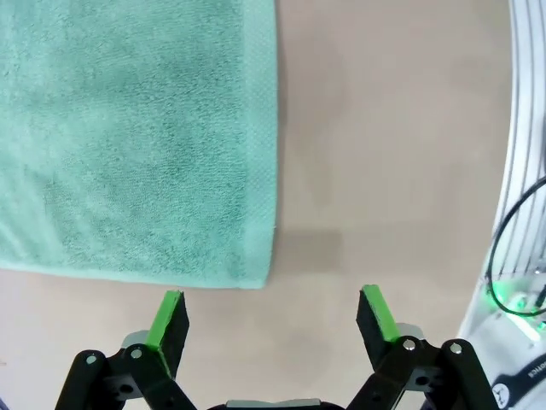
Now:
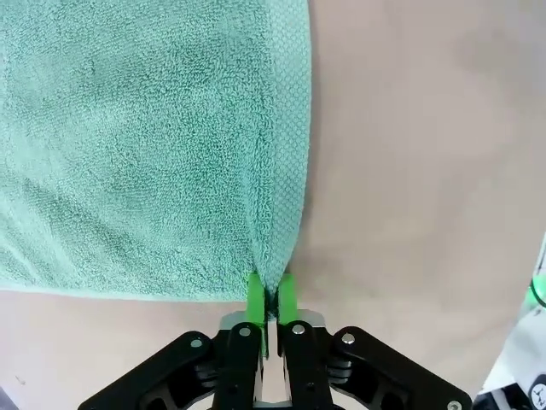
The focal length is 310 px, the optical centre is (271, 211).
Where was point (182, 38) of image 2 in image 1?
[170, 54]
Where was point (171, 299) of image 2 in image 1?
[139, 279]
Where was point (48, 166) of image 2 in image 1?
[46, 153]
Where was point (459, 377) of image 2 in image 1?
hidden
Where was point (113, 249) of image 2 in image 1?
[95, 230]
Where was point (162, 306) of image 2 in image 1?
[135, 284]
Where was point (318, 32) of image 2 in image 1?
[281, 58]
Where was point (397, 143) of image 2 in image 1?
[342, 153]
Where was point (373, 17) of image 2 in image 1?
[328, 47]
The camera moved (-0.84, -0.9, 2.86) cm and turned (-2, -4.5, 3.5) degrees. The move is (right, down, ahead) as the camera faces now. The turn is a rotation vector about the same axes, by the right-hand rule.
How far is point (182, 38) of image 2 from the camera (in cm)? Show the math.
Same point in image 1: (170, 54)
Lens distortion: too large to triangulate
Depth by eye ≈ 11.9 cm
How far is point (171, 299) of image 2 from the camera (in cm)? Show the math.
Same point in image 1: (139, 279)
Lens distortion: too large to triangulate
Depth by eye ≈ 16.9 cm
